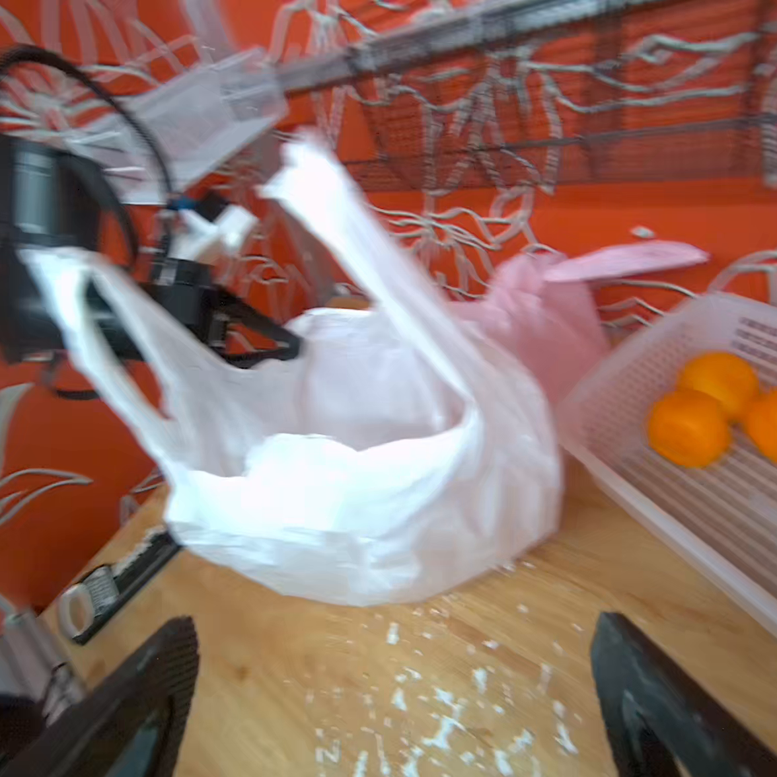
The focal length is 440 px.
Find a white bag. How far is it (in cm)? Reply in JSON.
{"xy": [359, 466], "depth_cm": 24.6}
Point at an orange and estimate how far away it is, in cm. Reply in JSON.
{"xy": [690, 431], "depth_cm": 44.6}
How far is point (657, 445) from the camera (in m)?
0.471
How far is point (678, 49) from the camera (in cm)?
42.9
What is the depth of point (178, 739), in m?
0.089
